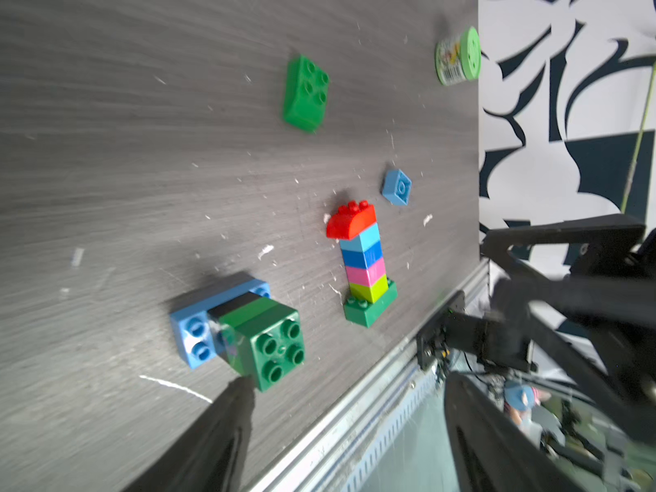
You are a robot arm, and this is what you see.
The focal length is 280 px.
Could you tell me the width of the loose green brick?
36 millimetres.
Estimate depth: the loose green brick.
228 millimetres.
